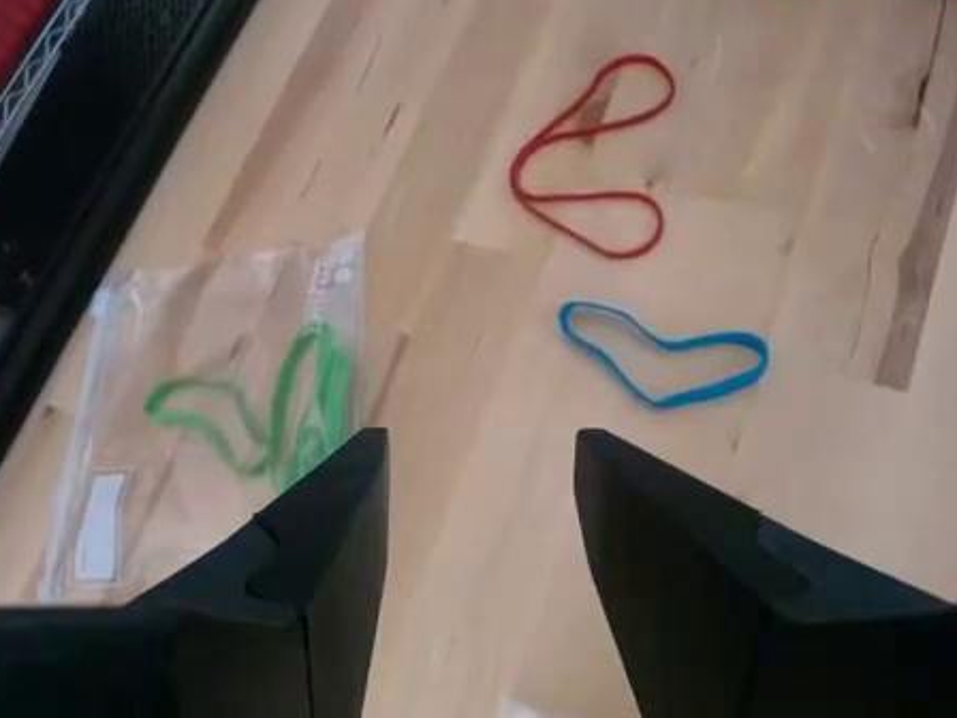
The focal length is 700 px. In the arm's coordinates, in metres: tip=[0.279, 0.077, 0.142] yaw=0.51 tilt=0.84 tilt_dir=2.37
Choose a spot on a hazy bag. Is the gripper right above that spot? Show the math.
Hazy bag: pixel (218, 377)
Where the gripper would land: (581, 574)
Gap right in the image ≈ -0.155 m
Gap up in the image ≈ 0.092 m
Image right, in the arm's axes = (cos(yaw), sin(yaw)) = (cos(0.51), sin(0.51)) = (0.873, 0.488)
Image up, in the arm's axes = (-sin(yaw), cos(yaw)) = (-0.488, 0.873)
Move = gap right · image right + gap up · image up = -0.155 · (0.873, 0.488) + 0.092 · (-0.488, 0.873) = (-0.180, 0.005) m
Goal = tip + move = (0.279, 0.077) + (-0.180, 0.005) = (0.099, 0.082) m
Distance to move = √((-0.180)² + 0.005²) = 0.180 m
Lined up (within 0.02 m)? 0.180 ≥ 0.02, so no
